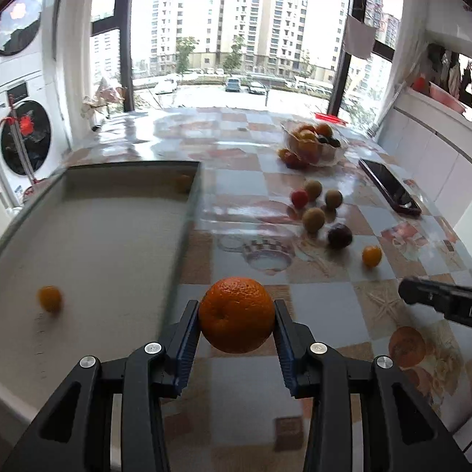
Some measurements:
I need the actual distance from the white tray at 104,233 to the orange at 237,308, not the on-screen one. distance from the white tray at 104,233 to the orange at 237,308 is roughly 17.9 centimetres
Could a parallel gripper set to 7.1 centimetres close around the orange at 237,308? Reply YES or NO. YES
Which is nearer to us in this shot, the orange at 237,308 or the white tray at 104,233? Between the white tray at 104,233 and the orange at 237,308, the nearer to the camera turns out to be the orange.
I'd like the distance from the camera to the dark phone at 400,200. Measured from the camera, the dark phone at 400,200 is 29.3 centimetres away.
